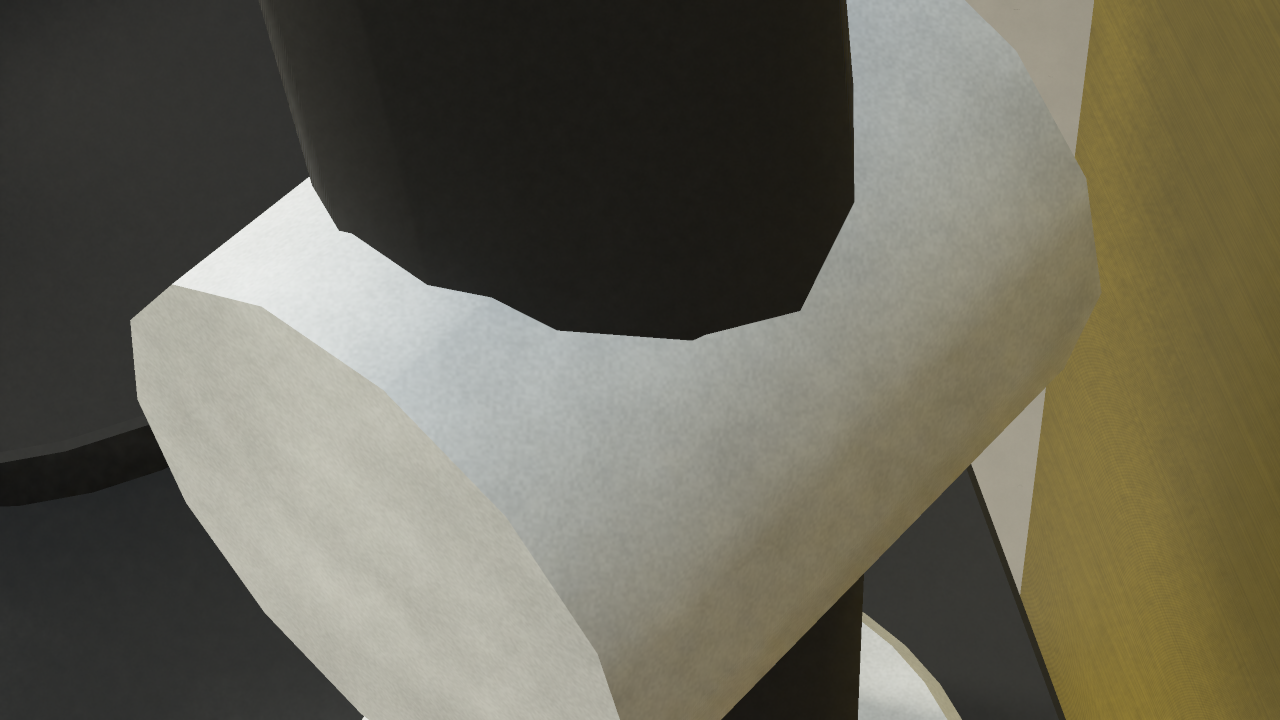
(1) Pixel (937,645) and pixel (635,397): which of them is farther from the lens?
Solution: Pixel (937,645).
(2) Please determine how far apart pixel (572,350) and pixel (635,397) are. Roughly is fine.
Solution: Roughly 10 mm.
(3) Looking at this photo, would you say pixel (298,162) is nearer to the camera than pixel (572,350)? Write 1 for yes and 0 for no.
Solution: 0
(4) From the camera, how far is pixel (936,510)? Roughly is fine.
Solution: Roughly 583 mm.
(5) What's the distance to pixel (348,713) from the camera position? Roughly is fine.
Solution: Roughly 555 mm.
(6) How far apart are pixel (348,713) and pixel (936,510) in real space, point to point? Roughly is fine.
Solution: Roughly 140 mm.
